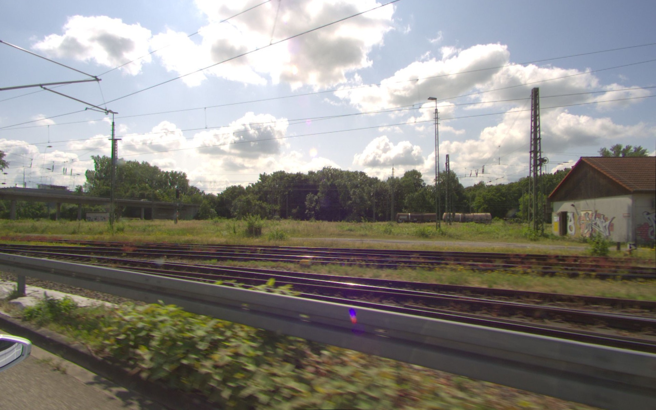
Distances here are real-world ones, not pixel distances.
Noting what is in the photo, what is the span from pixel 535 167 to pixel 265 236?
22676 mm

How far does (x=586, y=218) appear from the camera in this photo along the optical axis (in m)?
26.8

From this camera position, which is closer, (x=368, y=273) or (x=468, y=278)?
(x=468, y=278)

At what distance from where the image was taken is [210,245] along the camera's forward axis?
20.0 metres

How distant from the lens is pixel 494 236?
2935 centimetres

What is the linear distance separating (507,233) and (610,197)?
26.6 ft

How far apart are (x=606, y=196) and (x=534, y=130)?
724cm

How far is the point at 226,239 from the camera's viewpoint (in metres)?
22.0

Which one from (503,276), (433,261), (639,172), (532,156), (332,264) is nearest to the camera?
(503,276)

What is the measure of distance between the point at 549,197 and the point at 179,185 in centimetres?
4499

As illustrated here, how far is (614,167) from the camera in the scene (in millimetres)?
24888

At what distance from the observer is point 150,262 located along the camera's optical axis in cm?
1210

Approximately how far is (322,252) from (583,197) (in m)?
23.4

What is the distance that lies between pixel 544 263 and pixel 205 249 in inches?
617

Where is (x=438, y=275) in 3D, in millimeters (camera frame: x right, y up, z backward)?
(3230, -1808, -9882)

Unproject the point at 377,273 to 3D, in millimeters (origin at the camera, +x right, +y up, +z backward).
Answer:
(1517, -1870, -10435)

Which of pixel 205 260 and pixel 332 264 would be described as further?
pixel 205 260

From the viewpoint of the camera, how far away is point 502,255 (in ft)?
54.6

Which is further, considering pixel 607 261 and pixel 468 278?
pixel 607 261

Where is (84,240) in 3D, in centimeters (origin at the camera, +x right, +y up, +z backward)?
(-1651, -188, -2274)

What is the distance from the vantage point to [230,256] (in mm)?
14069

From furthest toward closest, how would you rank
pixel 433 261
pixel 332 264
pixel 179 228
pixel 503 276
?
1. pixel 179 228
2. pixel 433 261
3. pixel 332 264
4. pixel 503 276

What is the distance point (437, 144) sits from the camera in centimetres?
3159
